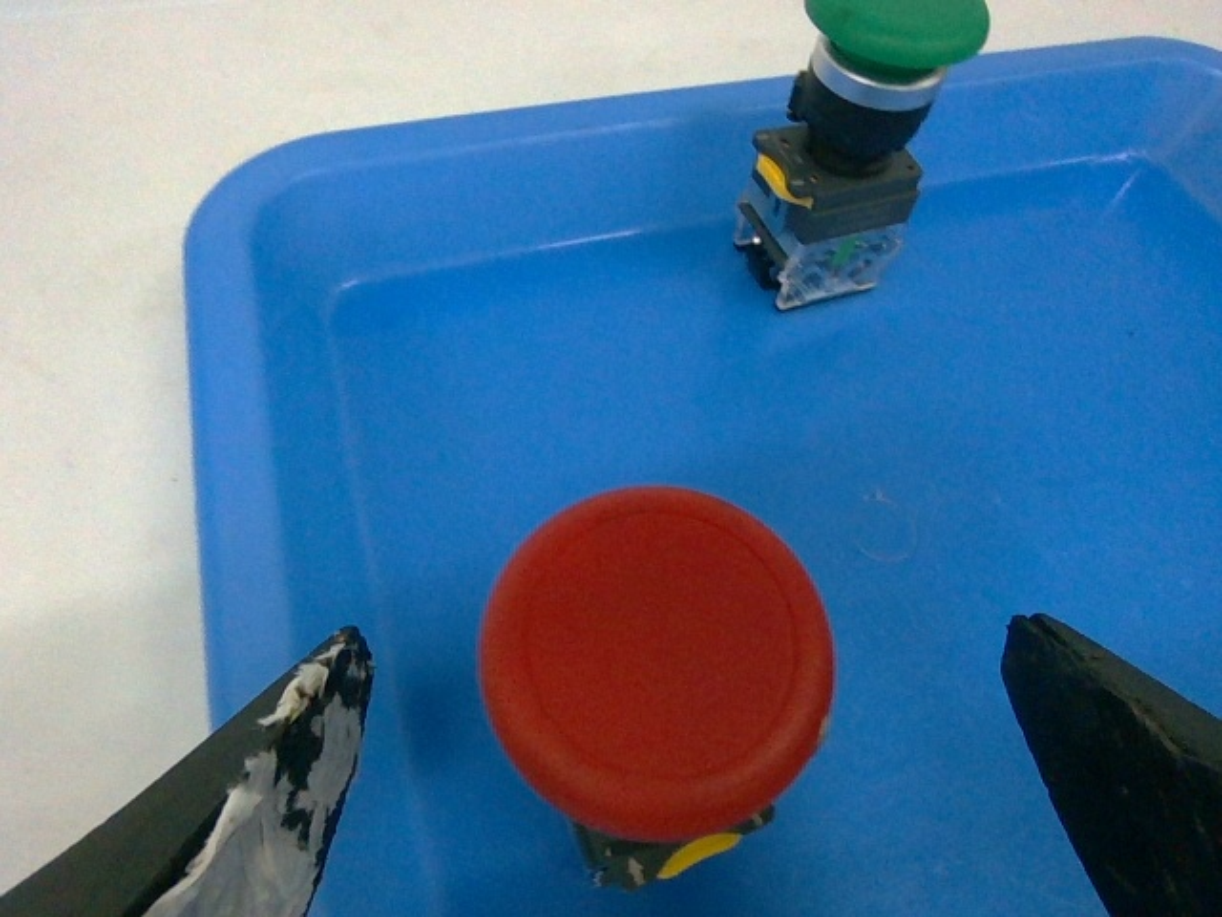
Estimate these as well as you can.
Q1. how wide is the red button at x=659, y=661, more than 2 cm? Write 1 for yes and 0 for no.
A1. 1

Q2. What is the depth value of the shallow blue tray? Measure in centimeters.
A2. About 14.7 cm

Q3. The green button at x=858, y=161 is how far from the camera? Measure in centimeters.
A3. About 17.7 cm

